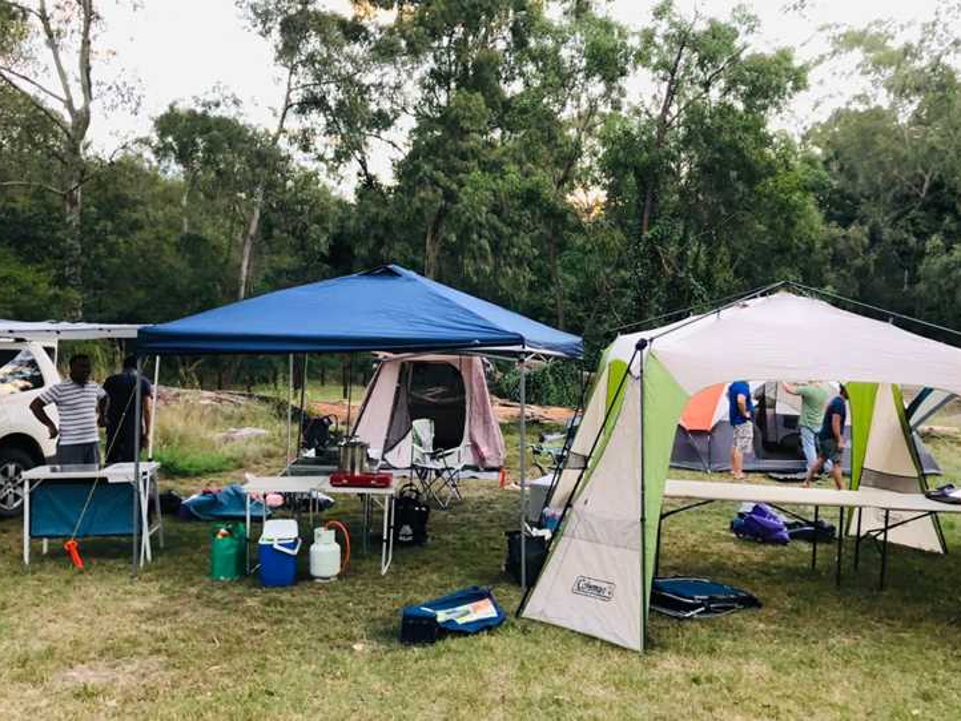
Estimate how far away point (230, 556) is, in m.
5.613
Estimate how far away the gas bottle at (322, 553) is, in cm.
561.3
